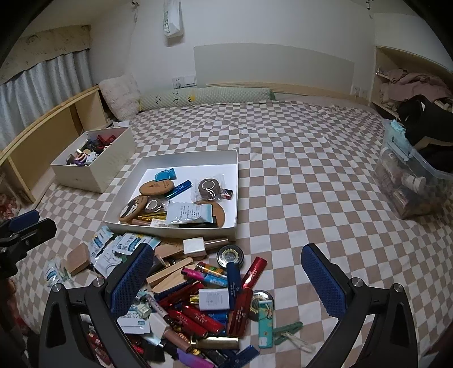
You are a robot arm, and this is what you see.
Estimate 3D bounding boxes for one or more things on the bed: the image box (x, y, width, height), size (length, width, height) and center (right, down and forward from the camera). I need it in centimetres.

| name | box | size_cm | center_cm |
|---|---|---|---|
| teal rectangular box | [258, 300, 15, 48] | [7.9, 2.1, 3.7] | [5.8, 21.2, 19.3] |

